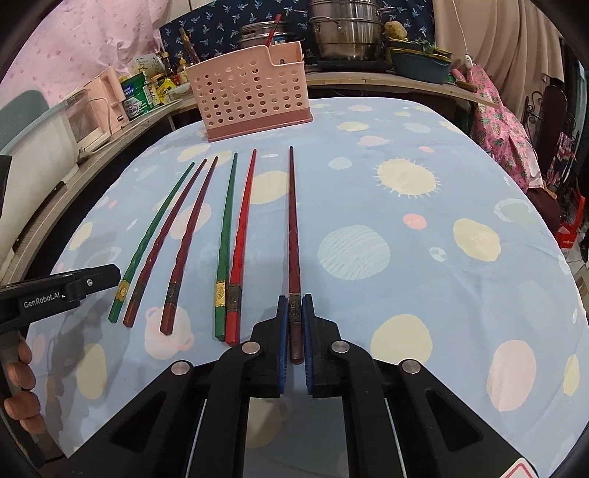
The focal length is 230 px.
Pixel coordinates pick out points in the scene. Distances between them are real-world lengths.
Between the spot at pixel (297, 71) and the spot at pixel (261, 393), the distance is 379 mm.
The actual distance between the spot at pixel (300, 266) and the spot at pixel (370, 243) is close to 52 mm.
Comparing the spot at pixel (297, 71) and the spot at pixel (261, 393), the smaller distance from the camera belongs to the spot at pixel (261, 393).
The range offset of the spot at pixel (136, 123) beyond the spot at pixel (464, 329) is 366 mm.
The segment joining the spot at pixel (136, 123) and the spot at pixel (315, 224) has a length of 658 mm.
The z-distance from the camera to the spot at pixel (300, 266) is 151 mm.
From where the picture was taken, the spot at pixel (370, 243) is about 154 mm away.
